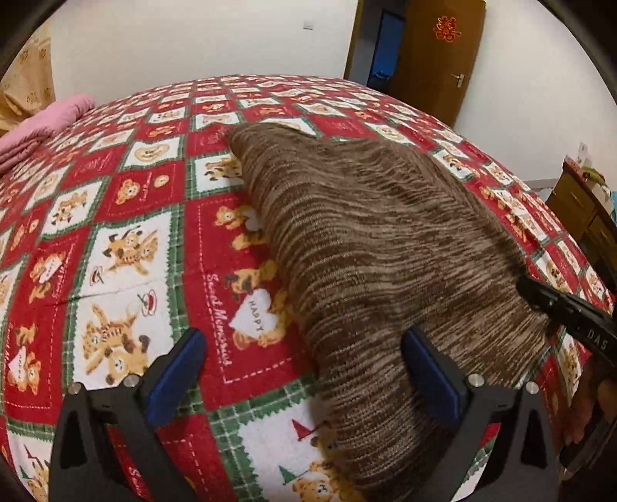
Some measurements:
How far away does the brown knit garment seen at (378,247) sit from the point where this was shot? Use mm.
Roughly 115 millimetres from the viewpoint.
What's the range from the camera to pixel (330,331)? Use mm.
It's about 89 millimetres away.
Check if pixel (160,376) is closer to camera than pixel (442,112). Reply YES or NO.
YES
